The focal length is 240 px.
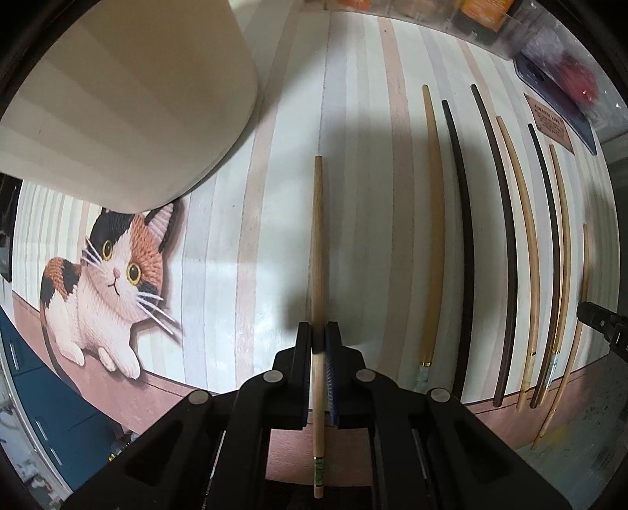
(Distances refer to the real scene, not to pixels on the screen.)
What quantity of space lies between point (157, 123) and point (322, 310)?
0.122 m

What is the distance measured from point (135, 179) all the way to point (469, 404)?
24.9cm

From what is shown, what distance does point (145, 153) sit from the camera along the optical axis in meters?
0.082

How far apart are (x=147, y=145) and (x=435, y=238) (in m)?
0.156

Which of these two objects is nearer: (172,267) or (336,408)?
(336,408)

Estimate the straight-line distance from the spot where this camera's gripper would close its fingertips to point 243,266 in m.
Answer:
0.054

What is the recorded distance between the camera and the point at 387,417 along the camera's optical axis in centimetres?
5.1

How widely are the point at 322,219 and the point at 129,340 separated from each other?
167 millimetres

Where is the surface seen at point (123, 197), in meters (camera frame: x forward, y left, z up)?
(0.101, 0.110, 0.039)

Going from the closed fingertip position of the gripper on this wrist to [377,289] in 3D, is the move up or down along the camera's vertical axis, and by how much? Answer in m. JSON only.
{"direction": "up", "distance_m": 0.022}

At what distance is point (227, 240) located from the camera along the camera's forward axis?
13.2cm

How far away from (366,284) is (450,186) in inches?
3.14

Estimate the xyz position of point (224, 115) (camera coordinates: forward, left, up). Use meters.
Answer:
(0.105, 0.050, 0.082)

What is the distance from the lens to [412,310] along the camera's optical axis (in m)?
0.126

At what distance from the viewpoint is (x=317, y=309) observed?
4.86 inches

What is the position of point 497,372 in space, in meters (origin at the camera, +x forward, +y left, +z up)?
(0.124, -0.130, -0.077)

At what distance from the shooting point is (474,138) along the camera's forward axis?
12.5cm

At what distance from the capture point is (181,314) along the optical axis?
134mm

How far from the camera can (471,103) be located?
125 mm

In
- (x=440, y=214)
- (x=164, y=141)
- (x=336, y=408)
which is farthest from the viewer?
(x=440, y=214)

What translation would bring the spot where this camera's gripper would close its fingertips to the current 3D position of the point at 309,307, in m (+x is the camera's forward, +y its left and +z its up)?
(0.000, 0.004, 0.012)

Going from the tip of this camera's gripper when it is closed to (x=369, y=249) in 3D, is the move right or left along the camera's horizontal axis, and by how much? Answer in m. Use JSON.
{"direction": "right", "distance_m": 0.029}

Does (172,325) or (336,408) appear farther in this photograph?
(172,325)

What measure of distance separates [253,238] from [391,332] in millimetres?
94

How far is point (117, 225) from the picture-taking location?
13.7cm

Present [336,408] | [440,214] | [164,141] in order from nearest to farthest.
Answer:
1. [336,408]
2. [164,141]
3. [440,214]
